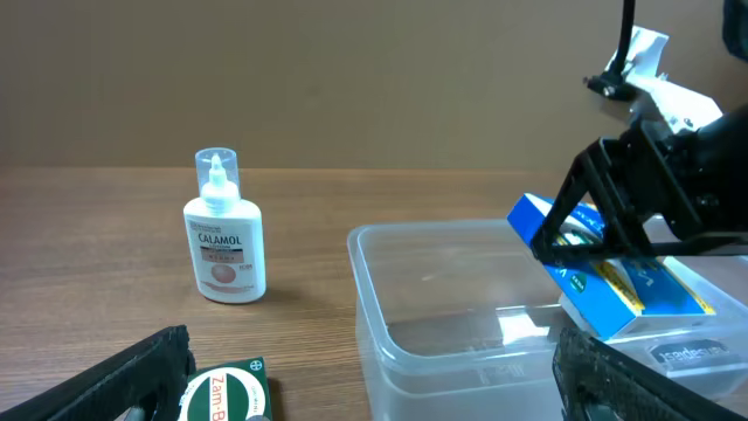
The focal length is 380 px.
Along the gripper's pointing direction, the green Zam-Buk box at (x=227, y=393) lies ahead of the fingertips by 9.2 cm.
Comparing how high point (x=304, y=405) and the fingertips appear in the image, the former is lower.
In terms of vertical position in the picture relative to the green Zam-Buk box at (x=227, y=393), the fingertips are further up.
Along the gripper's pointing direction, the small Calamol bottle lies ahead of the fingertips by 19.1 cm.
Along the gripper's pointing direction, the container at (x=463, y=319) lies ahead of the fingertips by 20.0 cm.
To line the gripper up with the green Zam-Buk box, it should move 9.2 cm to the left and 13.5 cm down.
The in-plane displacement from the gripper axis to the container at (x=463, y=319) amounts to 8.2 cm to the right and 17.2 cm down.
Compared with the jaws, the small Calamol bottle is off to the left.
